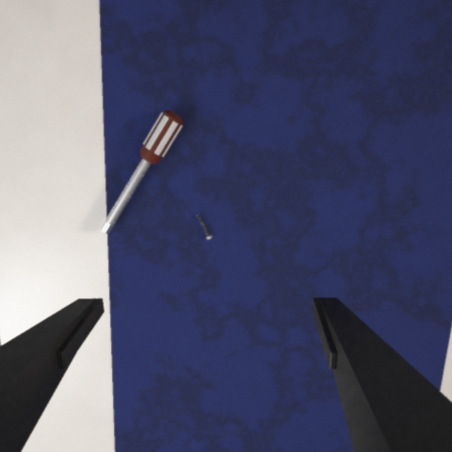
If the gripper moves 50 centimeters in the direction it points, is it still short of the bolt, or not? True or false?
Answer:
False
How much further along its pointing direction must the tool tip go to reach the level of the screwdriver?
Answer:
~18.1 centimeters
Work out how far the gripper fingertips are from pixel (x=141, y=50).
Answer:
~25.0 centimeters
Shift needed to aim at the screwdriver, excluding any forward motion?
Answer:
6.5 centimeters left, 3.6 centimeters up
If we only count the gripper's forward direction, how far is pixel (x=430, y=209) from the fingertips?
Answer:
~19.0 centimeters
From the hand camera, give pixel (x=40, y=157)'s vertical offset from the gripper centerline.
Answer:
3.1 centimeters up
